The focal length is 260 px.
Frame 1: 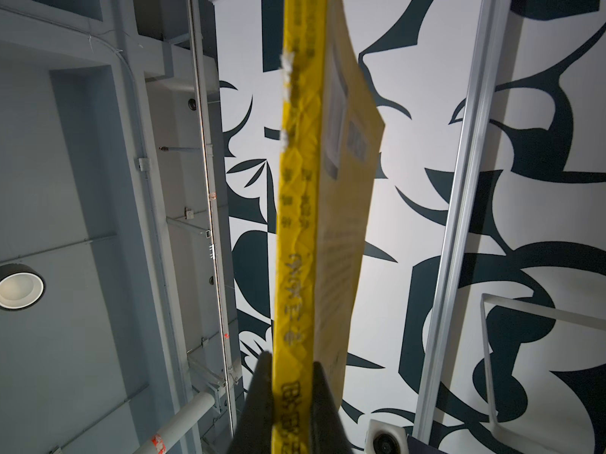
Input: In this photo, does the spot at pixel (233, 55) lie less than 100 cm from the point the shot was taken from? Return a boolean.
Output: True
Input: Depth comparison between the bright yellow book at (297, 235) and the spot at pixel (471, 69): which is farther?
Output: The spot at pixel (471, 69).
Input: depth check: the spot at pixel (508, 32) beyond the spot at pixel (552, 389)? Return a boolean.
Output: False
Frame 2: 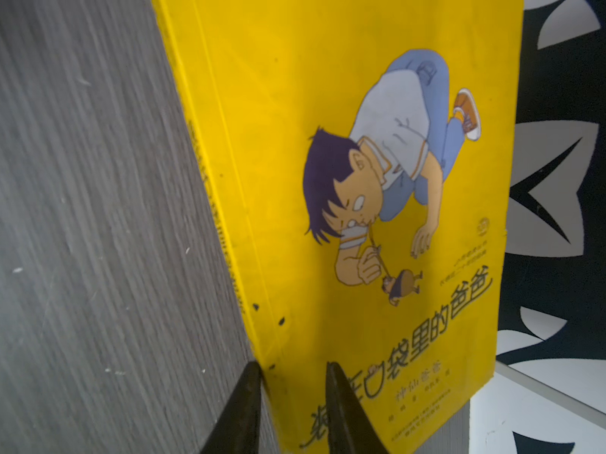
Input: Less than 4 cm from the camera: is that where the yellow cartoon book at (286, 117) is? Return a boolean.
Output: False
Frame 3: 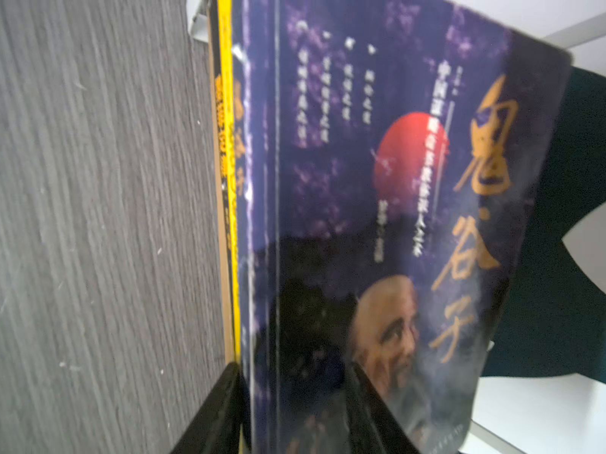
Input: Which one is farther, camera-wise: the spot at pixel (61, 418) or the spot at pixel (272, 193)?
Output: The spot at pixel (61, 418).
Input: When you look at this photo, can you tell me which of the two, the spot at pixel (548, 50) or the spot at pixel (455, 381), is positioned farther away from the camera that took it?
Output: The spot at pixel (455, 381).
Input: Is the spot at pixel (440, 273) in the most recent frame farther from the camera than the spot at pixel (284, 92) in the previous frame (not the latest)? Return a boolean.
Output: True
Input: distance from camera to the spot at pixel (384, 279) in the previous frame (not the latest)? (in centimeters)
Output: 10.9 cm.
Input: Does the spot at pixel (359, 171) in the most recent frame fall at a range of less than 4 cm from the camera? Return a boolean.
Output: False
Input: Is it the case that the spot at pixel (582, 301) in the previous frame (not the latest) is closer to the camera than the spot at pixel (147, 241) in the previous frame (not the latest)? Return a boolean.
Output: False
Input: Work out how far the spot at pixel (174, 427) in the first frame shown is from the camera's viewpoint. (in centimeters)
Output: 207.7 cm.
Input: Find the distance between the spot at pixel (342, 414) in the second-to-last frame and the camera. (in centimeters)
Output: 6.9 cm.
